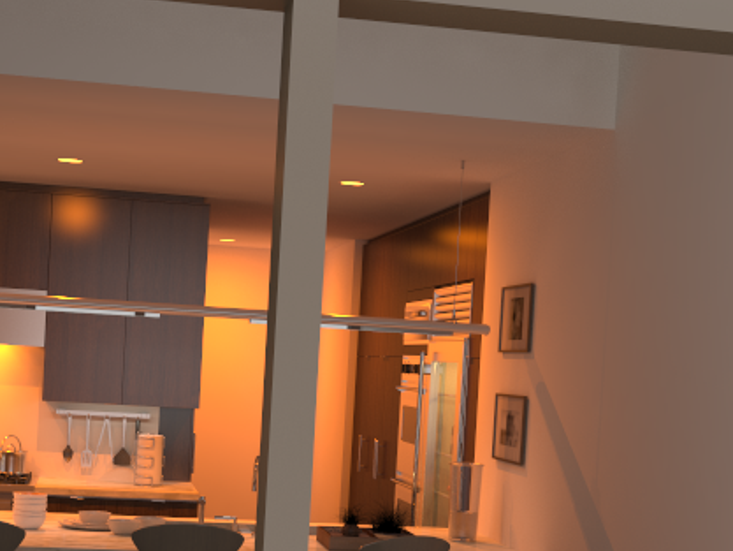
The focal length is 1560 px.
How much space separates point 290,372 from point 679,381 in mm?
2964

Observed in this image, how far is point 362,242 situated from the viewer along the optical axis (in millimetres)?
11467

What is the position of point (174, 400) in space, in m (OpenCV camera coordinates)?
(-1.10, 0.72, 8.96)

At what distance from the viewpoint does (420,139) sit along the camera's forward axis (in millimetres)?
6344

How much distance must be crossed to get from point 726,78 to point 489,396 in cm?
285

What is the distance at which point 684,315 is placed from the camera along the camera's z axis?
4.94 m

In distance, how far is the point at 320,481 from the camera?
12.4 meters

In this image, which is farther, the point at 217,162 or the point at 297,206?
the point at 217,162

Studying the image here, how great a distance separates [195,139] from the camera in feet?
22.1

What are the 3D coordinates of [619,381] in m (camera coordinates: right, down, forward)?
(0.90, 0.37, 5.50)

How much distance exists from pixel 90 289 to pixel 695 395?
4.87 metres

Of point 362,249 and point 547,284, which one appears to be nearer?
point 547,284

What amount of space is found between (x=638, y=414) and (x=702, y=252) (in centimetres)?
71

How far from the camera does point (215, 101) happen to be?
18.7ft

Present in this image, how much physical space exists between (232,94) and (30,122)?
133 centimetres

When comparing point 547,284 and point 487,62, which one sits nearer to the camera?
point 487,62

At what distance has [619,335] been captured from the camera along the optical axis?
555 cm

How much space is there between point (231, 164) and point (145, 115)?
1385mm

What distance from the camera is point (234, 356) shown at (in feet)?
42.2

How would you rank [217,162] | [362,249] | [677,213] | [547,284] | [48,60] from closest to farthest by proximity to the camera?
[677,213]
[48,60]
[547,284]
[217,162]
[362,249]

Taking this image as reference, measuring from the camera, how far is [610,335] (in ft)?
18.5

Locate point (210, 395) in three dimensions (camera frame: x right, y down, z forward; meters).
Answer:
(-1.29, 0.99, 12.81)

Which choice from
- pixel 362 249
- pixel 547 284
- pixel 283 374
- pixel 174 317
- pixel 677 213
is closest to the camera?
pixel 283 374
